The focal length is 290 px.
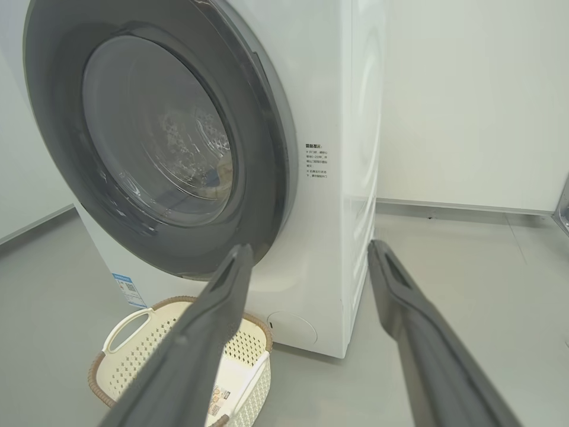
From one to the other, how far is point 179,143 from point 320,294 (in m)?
0.36

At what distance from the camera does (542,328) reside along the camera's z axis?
24.10 inches

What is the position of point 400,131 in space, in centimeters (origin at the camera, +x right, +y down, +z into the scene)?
(38.1, -27.2, 93.3)

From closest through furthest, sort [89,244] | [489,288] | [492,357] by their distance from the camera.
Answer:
1. [492,357]
2. [489,288]
3. [89,244]

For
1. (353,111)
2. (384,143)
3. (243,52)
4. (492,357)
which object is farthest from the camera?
(384,143)

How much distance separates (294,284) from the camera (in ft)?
1.72

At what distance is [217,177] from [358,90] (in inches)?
10.94

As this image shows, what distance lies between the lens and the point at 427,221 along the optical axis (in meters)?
1.05

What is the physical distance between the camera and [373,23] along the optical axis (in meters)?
0.45

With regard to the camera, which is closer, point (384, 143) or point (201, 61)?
point (201, 61)

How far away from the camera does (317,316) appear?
0.55m

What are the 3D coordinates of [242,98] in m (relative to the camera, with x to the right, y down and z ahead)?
(-0.049, -0.136, 0.349)

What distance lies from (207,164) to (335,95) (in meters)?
0.27

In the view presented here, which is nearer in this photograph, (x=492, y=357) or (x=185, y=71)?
(x=185, y=71)

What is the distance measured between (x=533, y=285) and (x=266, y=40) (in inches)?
34.79

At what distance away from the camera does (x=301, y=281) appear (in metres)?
0.52

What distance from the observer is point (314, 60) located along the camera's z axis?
0.33 metres

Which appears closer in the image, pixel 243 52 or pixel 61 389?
pixel 243 52

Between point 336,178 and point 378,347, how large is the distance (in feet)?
1.44

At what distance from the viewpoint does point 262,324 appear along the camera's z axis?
21.38 inches

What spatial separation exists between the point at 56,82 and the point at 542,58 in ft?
3.66

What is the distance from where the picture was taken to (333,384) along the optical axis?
57.4 centimetres

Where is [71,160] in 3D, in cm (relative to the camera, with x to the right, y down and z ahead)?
(-38.2, -9.6, 55.2)
